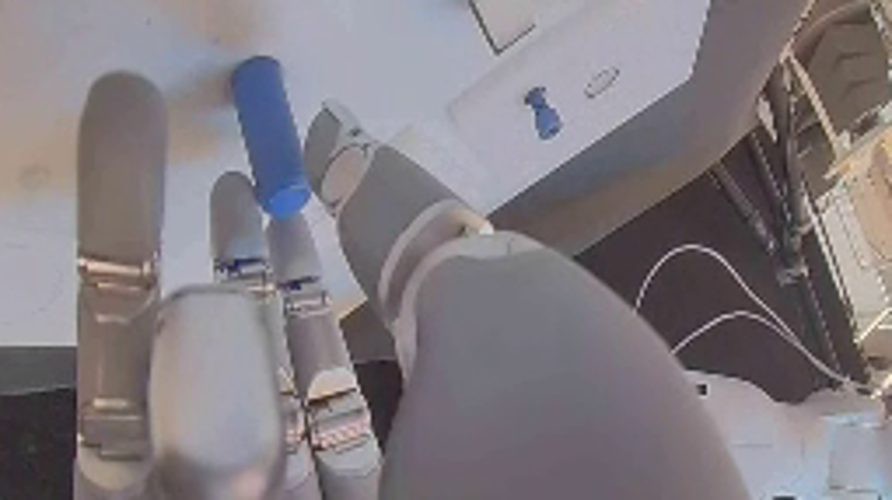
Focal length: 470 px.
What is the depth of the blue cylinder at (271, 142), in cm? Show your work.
Real size ~ 4.4 cm
Edges: (252, 61), (289, 214)
Size in pixels = sqrt((289 - 252)**2 + (214 - 61)**2) = 157 px
Depth = focal length * real size / size in pixels = 470 * 4.4 / 157 = 13.2 cm
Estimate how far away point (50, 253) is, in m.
0.162
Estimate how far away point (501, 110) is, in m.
0.239
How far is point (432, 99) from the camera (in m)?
0.207
